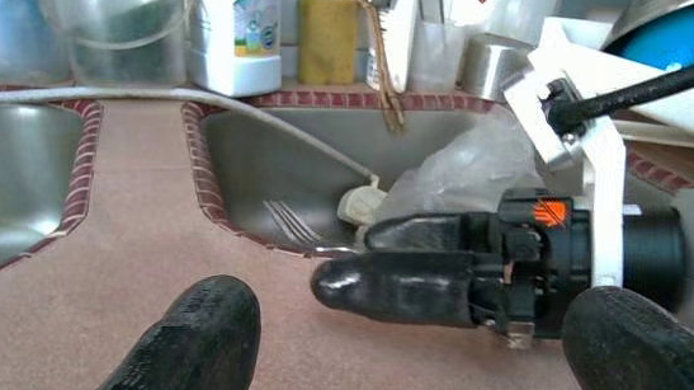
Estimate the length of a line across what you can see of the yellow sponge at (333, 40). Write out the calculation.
Real size ≈ 6.2 cm
Edges: (300, 40), (355, 40)
Size in pixels = 355 − 300 = 55 px
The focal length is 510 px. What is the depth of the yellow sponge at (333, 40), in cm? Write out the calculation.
Distance from the camera = focal length × real size ÷ size in pixels = 510 × 6.2 ÷ 55 = 57.5 cm
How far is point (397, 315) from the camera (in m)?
0.194
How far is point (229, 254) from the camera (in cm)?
25.7
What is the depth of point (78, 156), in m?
0.346
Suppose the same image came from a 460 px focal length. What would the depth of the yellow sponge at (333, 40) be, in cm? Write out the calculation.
Distance from the camera = focal length × real size ÷ size in pixels = 460 × 6.2 ÷ 55 = 51.9 cm
